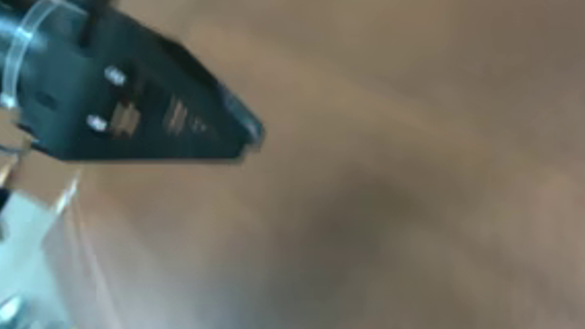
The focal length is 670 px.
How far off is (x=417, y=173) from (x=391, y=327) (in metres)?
0.124

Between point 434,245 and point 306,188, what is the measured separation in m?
0.159

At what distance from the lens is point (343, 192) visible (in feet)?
1.934

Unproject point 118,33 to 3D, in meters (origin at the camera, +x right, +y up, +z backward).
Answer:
(-0.071, 0.053, -0.265)

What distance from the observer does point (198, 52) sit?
90.9 centimetres

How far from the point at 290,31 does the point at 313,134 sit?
171mm

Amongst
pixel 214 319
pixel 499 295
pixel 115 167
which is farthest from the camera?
pixel 115 167

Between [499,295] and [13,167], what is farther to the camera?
[13,167]

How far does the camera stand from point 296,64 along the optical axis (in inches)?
28.73

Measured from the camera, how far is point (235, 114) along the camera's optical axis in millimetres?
286

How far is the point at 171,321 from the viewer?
0.674 meters

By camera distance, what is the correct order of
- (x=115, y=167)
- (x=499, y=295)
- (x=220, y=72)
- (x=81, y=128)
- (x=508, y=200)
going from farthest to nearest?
1. (x=115, y=167)
2. (x=220, y=72)
3. (x=508, y=200)
4. (x=499, y=295)
5. (x=81, y=128)

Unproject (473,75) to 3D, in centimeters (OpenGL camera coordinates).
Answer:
(14.3, 7.2, -55.2)

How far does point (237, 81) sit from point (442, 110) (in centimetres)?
31.5

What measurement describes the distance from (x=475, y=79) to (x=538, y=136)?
84 millimetres

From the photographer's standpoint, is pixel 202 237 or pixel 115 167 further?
pixel 115 167

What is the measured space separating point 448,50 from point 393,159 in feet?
0.346

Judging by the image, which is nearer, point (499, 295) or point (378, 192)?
point (499, 295)

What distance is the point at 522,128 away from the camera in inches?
19.53

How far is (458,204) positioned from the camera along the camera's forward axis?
1.649 feet

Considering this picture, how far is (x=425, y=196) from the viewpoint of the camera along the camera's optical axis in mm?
527

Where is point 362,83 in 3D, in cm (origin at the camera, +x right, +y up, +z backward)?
(6.4, 7.7, -64.1)

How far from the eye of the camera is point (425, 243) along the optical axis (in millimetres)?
507
